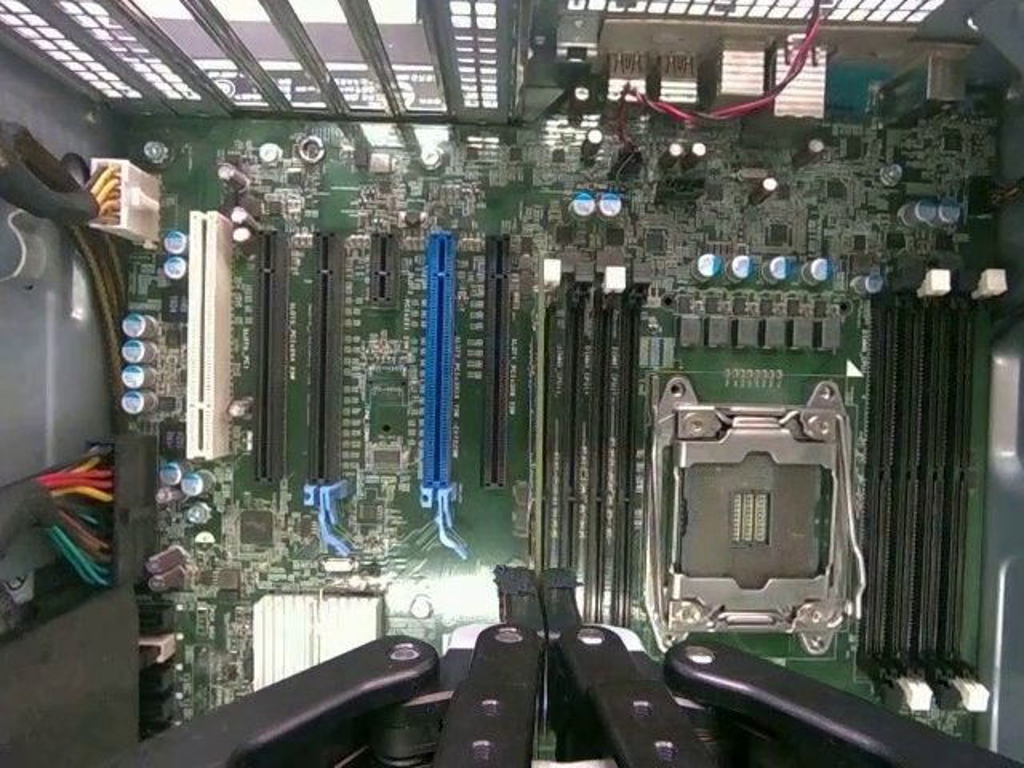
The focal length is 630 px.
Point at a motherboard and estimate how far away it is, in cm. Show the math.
Location: (560, 343)
Endpoints: (132, 407), (981, 425)
Size in the image = sqrt((981 - 132)**2 + (425 - 407)**2) = 849 px
True size ~ 31.2 cm
Depth = focal length * true size / size in the image = 630 * 31.2 / 849 = 23.2 cm
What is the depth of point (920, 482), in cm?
23.4
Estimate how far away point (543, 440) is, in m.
0.231
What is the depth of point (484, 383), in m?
0.230
